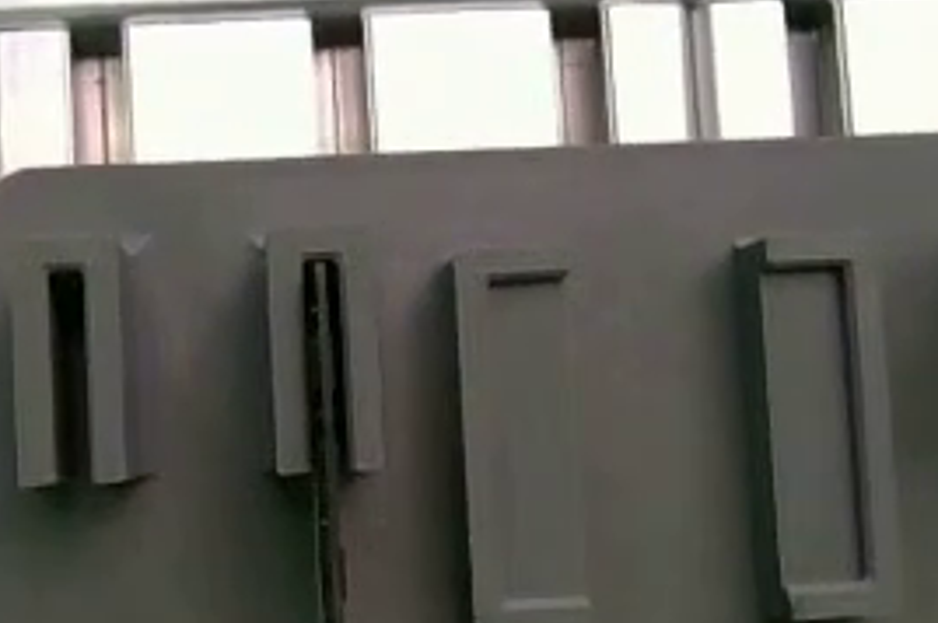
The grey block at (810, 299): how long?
5.7 centimetres
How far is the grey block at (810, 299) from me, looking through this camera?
21.2 centimetres
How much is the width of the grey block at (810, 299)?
2.1 centimetres
